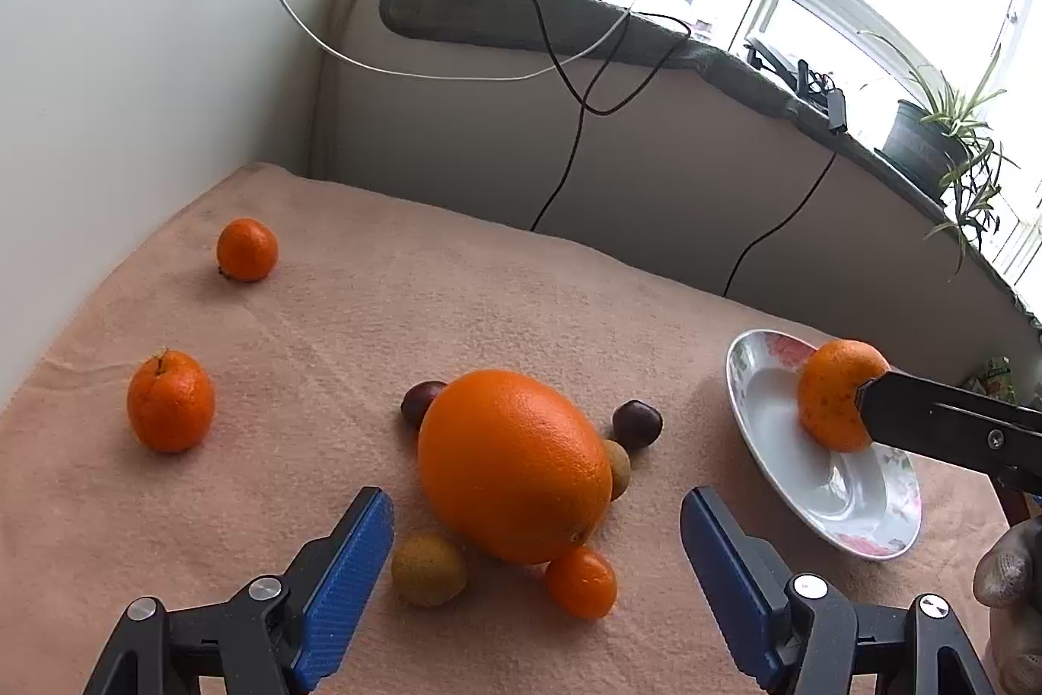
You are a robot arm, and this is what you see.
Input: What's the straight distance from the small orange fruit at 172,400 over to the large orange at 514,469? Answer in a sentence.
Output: Measured in 3D, the distance from the small orange fruit at 172,400 to the large orange at 514,469 is 13.2 cm.
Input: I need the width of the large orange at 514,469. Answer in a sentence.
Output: The estimated width of the large orange at 514,469 is 6.9 cm.
